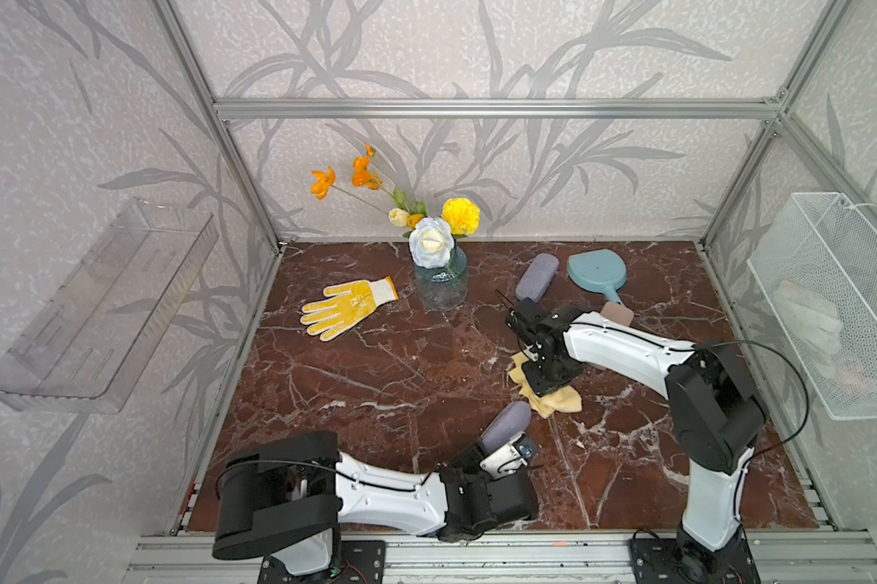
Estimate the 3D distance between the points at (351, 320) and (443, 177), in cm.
41.2
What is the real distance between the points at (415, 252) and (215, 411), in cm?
59.9
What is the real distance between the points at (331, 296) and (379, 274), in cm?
13.1
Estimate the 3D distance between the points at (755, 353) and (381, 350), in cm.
86.9
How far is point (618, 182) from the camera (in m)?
1.144
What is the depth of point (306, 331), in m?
1.050
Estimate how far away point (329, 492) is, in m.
0.457
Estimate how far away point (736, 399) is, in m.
0.521
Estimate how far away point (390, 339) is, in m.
1.040
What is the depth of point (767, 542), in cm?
78.5
